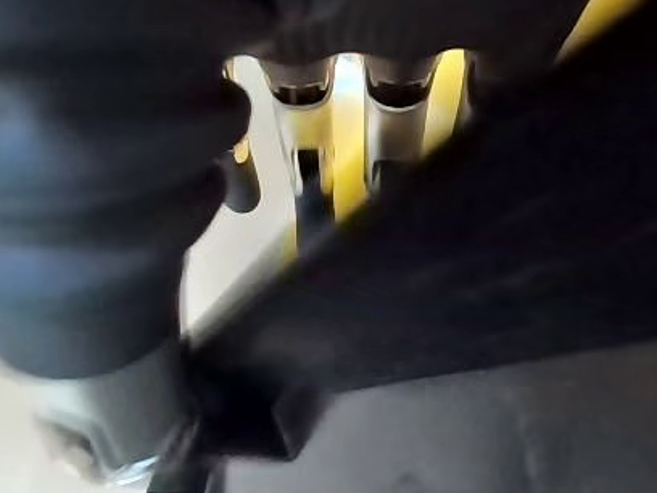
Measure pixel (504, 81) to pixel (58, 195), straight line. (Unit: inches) 2.8 inches
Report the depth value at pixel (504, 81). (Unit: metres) 0.090 metres
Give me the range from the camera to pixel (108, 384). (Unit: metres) 0.101 metres
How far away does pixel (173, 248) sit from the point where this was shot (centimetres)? 7.9 centimetres
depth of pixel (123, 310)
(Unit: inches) 3.3 inches
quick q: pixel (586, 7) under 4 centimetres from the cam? nope
